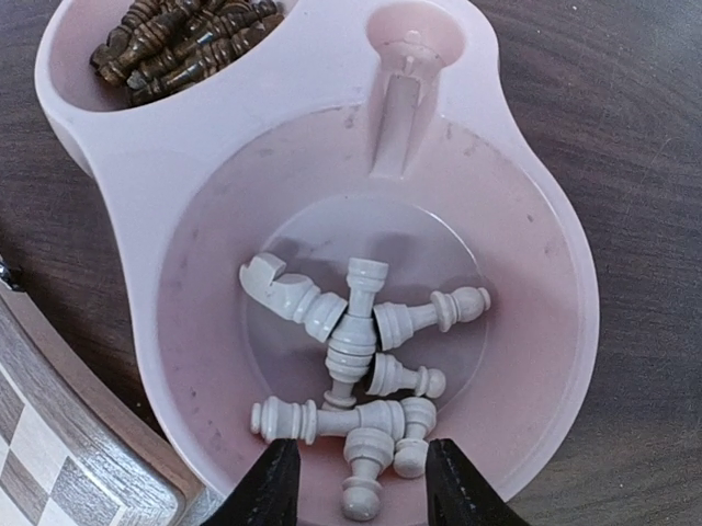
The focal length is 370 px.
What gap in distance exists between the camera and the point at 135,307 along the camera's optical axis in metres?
0.09

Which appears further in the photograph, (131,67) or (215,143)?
(131,67)

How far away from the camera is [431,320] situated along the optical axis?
124mm

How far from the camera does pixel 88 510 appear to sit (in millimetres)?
102

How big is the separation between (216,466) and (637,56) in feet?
1.02

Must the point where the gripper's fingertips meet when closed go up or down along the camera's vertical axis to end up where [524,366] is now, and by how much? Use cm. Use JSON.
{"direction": "up", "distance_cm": 1.9}

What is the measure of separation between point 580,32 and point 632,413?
22.2 cm

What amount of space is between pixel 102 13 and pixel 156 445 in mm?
205

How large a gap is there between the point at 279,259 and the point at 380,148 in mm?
52

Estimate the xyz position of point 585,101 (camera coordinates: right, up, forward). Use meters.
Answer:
(0.124, 0.086, 0.164)

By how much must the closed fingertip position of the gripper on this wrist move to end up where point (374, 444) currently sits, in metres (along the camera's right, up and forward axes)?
(0.004, -0.003, 0.013)

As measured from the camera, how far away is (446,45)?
0.11 meters

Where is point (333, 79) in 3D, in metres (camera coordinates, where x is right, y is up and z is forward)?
(-0.007, 0.054, 0.103)

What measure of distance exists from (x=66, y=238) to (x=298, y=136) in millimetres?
133

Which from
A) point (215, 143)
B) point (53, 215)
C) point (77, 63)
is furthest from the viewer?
point (53, 215)

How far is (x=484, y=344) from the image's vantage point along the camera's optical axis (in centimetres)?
13.0

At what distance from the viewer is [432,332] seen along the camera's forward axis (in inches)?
5.14

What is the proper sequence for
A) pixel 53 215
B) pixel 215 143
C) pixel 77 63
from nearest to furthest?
pixel 215 143 < pixel 77 63 < pixel 53 215

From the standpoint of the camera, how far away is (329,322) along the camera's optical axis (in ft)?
0.38

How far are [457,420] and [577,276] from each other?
64 millimetres

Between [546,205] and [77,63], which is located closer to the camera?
[546,205]

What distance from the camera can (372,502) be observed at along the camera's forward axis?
0.295ft

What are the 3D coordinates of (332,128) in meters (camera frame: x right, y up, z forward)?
(-0.007, 0.039, 0.108)

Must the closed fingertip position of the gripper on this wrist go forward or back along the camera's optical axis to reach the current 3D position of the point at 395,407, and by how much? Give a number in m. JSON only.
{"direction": "forward", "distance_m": 0.023}

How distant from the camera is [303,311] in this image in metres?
0.12

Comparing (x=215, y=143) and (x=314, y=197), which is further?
(x=314, y=197)

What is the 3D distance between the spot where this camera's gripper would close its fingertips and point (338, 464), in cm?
2.0
